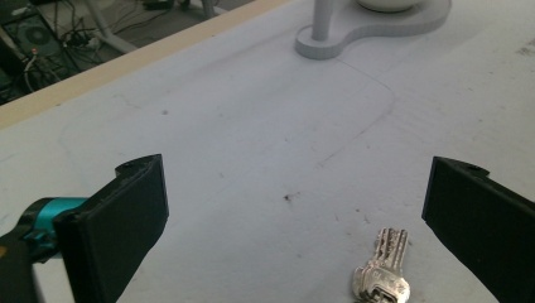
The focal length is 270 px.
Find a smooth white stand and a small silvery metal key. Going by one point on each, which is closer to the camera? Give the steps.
Smooth white stand: at (322, 41), depth ≈ 32.3 cm
Small silvery metal key: at (380, 283), depth ≈ 16.7 cm
Comparison: 16.7 < 32.3
Answer: small silvery metal key
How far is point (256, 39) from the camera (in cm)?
35.7
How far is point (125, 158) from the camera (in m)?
0.244
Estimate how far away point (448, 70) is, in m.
0.299
